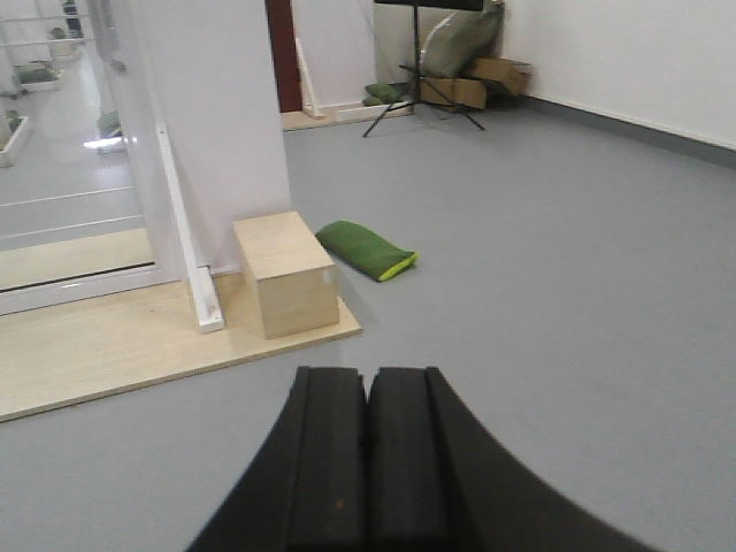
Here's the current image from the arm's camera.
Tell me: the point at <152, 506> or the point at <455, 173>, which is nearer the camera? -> the point at <152, 506>
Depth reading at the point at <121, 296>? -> The point at <121, 296> sits about 1.95 metres away.
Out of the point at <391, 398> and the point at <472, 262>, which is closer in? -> It's the point at <391, 398>.
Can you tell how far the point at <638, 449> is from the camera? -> I'd say 1.27 metres.
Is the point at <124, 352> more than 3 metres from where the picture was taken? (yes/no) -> No.
